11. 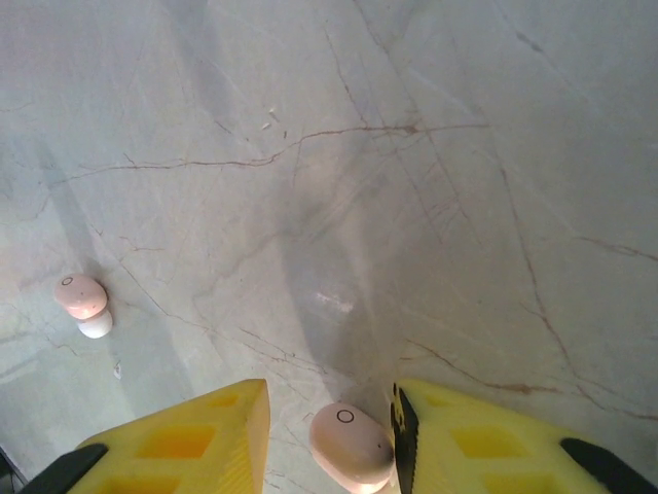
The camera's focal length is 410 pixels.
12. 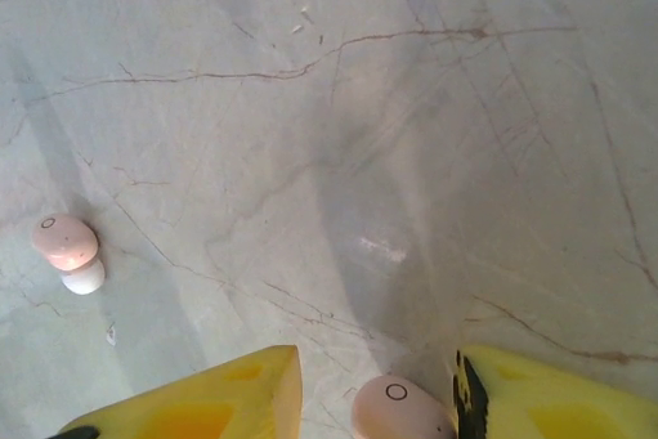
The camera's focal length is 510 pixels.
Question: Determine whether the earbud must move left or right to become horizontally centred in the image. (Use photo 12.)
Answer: right

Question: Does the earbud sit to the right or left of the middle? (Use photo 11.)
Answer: left

